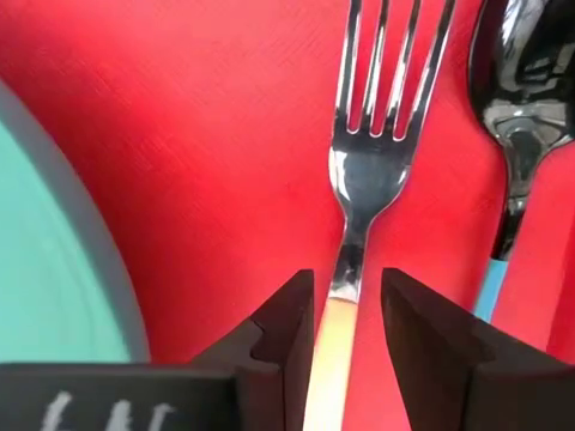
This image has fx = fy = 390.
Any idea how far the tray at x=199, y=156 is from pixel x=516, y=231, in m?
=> about 0.092 m
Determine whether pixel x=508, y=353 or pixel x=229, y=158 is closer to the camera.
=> pixel x=508, y=353
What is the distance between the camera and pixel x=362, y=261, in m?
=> about 0.106 m
